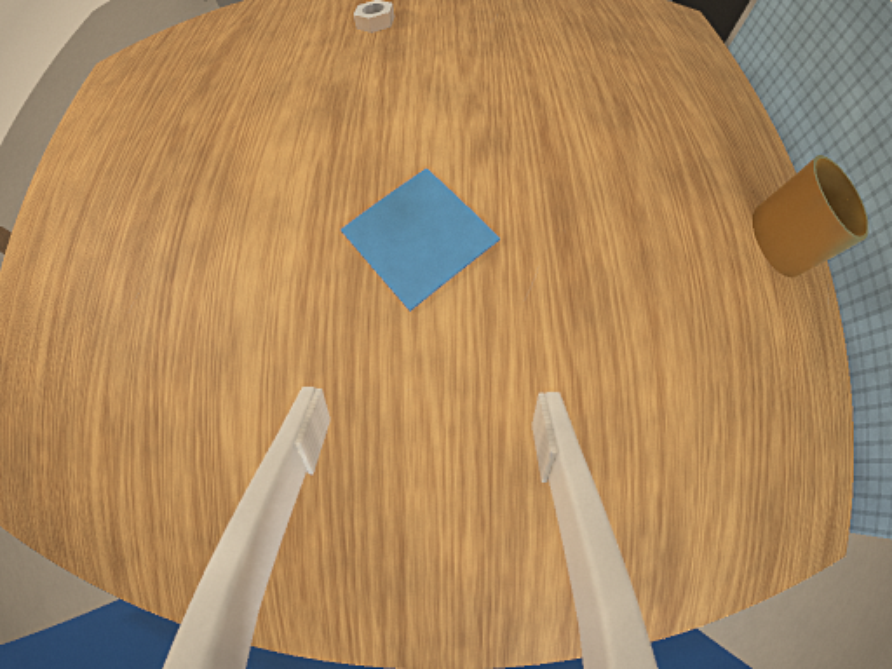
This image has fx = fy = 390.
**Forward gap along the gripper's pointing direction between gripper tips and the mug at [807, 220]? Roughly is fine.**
The mug at [807, 220] is 11 cm ahead.

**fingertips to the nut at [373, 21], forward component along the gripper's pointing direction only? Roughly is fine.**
About 32 cm, forward only.

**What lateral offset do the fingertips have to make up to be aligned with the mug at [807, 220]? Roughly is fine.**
That's 28 cm right.

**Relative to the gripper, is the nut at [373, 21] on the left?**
Yes

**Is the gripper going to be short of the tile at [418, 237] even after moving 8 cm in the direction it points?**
Yes

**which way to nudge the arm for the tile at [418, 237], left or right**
Left, no doubt.

